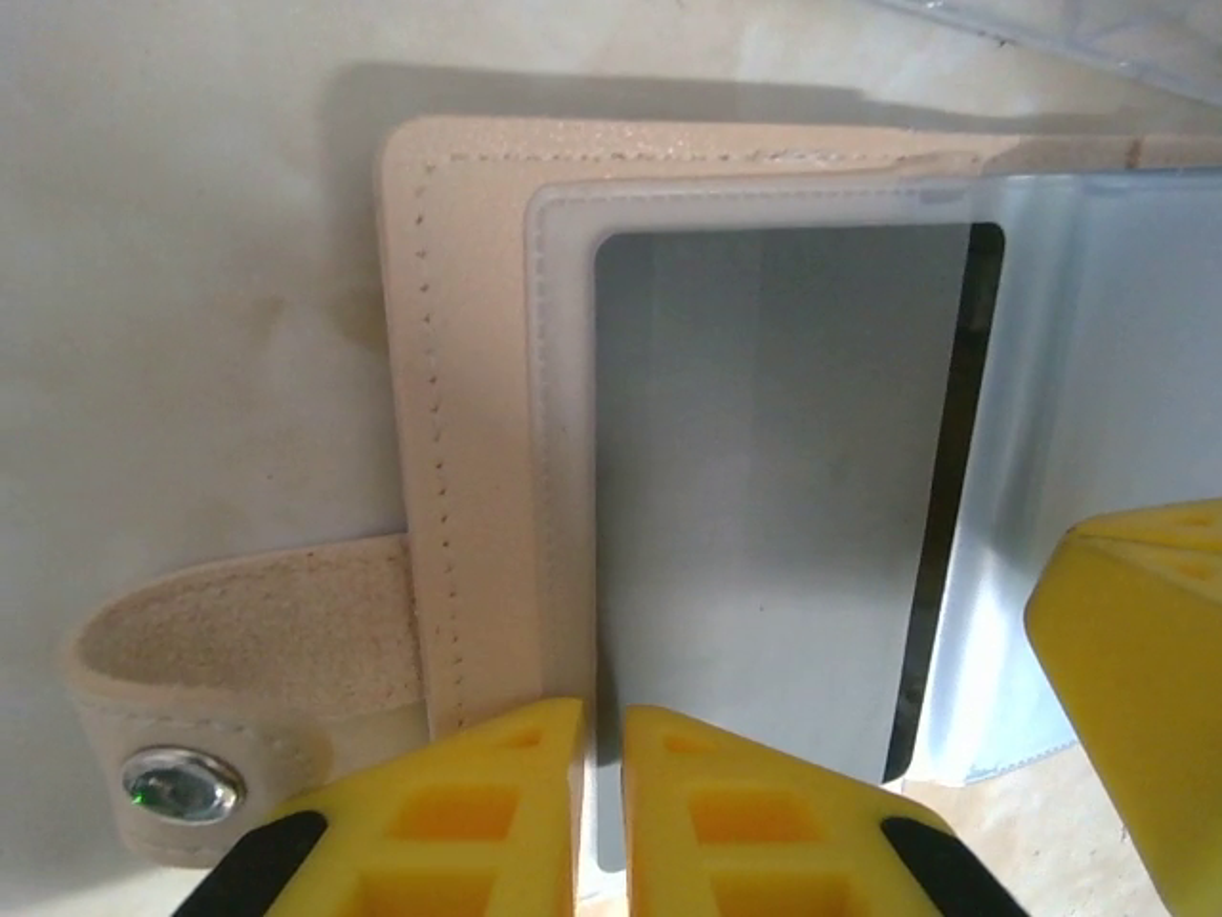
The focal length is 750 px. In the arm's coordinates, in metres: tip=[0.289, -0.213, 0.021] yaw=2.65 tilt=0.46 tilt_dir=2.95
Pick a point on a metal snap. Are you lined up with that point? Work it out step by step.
Metal snap: pixel (182, 789)
Where the gripper would land: (599, 731)
Offset right in the picture ≈ -0.047 m
Offset up in the picture ≈ 0.007 m, ignoring height (the point only appears below the landing spot because of the viewpoint)
Picture right, in the arm's axes = (cos(yaw), sin(yaw)) = (cos(2.65), sin(2.65)) = (-0.882, 0.472)
Picture up, in the arm's axes = (-sin(yaw), cos(yaw)) = (-0.472, -0.882)
Move = offset right × picture right + offset up × picture up = -0.047 × (-0.882, 0.472) + 0.007 × (-0.472, -0.882) = (0.038, -0.028) m
New position = tip + move = (0.289, -0.213) + (0.038, -0.028) = (0.327, -0.241) m
Length of the move = √(0.038² + (-0.028)²) = 0.047 m
Lined up (within 0.02 m)? 0.047 ≥ 0.02, so no
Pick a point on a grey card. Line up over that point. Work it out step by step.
Grey card: pixel (764, 495)
Where the gripper would land: (599, 731)
Offset right in the picture ≈ 0.021 m
Offset up in the picture ≈ 0.029 m
Picture right, in the arm's axes = (cos(yaw), sin(yaw)) = (cos(2.65), sin(2.65)) = (-0.882, 0.472)
Picture up, in the arm's axes = (-sin(yaw), cos(yaw)) = (-0.472, -0.882)
Move = offset right × picture right + offset up × picture up = 0.021 × (-0.882, 0.472) + 0.029 × (-0.472, -0.882) = (-0.032, -0.016) m
New position = tip + move = (0.289, -0.213) + (-0.032, -0.016) = (0.257, -0.229) m
Length of the move = √((-0.032)² + (-0.016)²) = 0.036 m
Lined up before moving (within 0.02 m)? 0.036 ≥ 0.02, so no
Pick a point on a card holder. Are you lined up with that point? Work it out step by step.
Card holder: pixel (461, 381)
Where the gripper would land: (599, 731)
Offset right in the picture ≈ -0.016 m
Offset up in the picture ≈ 0.046 m
Picture right, in the arm's axes = (cos(yaw), sin(yaw)) = (cos(2.65), sin(2.65)) = (-0.882, 0.472)
Picture up, in the arm's axes = (-sin(yaw), cos(yaw)) = (-0.472, -0.882)
Move = offset right × picture right + offset up × picture up = -0.016 × (-0.882, 0.472) + 0.046 × (-0.472, -0.882) = (-0.008, -0.048) m
New position = tip + move = (0.289, -0.213) + (-0.008, -0.048) = (0.281, -0.261) m
Length of the move = √((-0.008)² + (-0.048)²) = 0.049 m
Lined up (within 0.02 m)? 0.049 ≥ 0.02, so no
